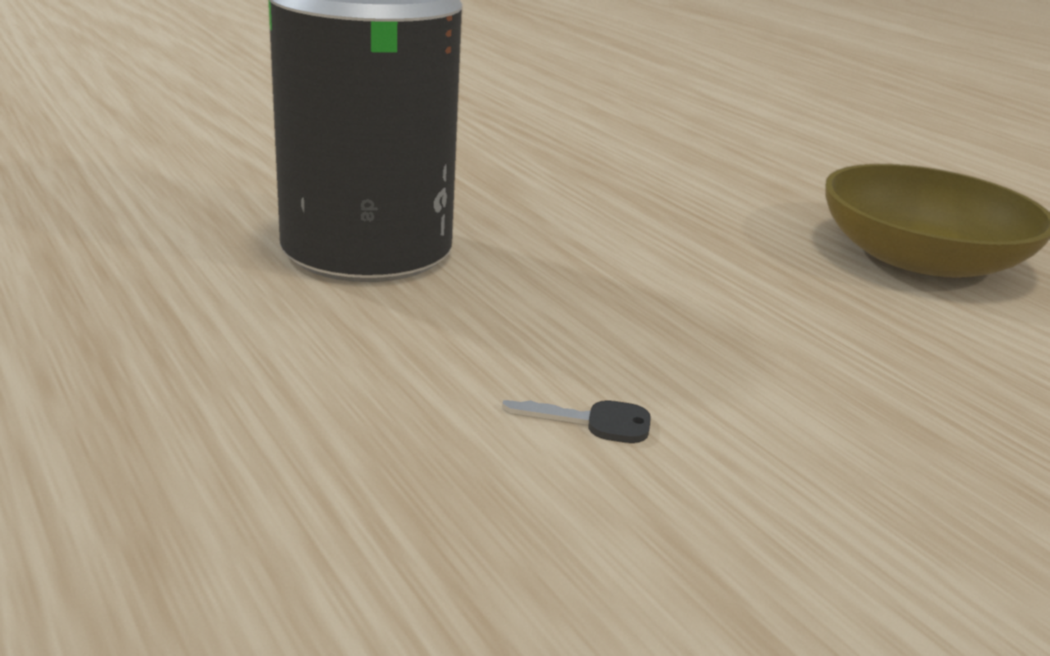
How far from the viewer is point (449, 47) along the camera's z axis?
14.85 inches

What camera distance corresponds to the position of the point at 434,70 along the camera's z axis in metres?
0.373

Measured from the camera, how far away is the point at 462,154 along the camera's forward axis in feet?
1.824

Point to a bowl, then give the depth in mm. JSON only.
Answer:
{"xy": [935, 214], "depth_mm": 498}

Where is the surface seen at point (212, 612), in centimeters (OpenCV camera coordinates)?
(-7.6, 6.9, 24.0)

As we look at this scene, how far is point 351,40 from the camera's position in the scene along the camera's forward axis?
0.355 meters

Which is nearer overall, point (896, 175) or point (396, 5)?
point (396, 5)

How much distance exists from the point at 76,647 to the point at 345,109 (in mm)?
211

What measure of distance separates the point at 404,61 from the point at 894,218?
270mm

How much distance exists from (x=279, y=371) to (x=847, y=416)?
0.196m

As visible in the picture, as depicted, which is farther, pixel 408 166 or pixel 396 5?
pixel 408 166

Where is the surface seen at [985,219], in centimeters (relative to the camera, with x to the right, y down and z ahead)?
(22.6, -5.3, 48.6)

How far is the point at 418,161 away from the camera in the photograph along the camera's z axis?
385 millimetres

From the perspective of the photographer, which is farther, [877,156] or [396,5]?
[877,156]

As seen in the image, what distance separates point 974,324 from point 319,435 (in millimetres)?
274

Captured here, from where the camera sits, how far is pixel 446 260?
42.9 centimetres

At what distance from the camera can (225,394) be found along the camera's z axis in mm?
324

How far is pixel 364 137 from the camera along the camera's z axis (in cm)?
37.2
